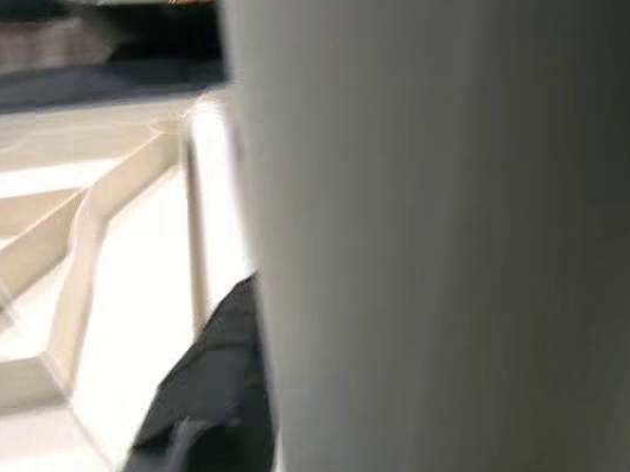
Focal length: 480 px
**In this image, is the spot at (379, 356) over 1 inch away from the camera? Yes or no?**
Yes

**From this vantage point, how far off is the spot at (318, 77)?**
1.7 inches

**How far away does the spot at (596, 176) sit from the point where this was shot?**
1.6 inches

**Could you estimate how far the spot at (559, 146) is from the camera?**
1.6 inches

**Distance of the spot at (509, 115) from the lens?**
1.6 inches

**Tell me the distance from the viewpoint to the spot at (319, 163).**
1.8 inches

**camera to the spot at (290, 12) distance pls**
1.7 inches

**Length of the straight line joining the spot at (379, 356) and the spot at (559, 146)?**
1.1 inches

